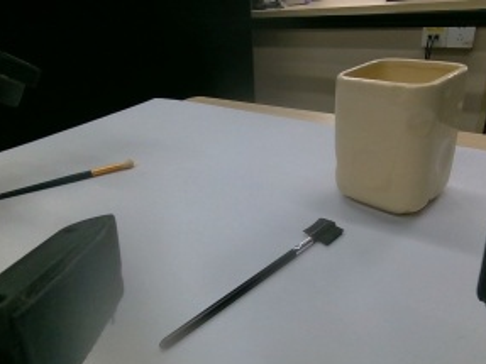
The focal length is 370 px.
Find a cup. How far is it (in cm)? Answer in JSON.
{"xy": [398, 134], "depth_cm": 26.9}
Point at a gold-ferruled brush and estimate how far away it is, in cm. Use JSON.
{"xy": [63, 180], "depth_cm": 42.5}
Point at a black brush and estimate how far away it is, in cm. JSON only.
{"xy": [246, 286], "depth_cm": 25.2}
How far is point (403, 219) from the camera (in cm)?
30.5
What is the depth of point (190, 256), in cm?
28.8
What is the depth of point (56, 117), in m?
1.001
